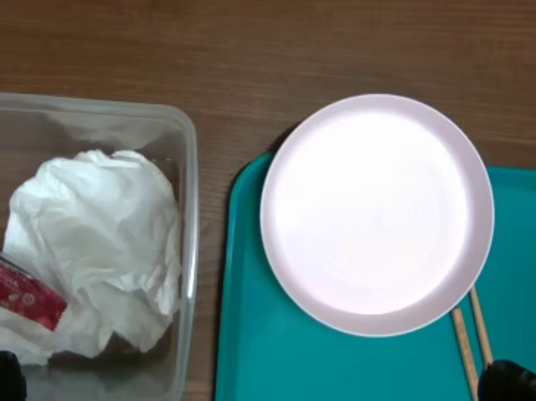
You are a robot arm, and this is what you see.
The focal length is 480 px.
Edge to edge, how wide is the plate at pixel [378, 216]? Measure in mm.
188 millimetres
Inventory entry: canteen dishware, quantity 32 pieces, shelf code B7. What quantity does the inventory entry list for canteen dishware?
The entry lists 32 pieces.
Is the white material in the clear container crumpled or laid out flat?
The white material is crumpled.
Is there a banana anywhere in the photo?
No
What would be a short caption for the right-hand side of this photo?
Pale plate and chopsticks on a teal tray
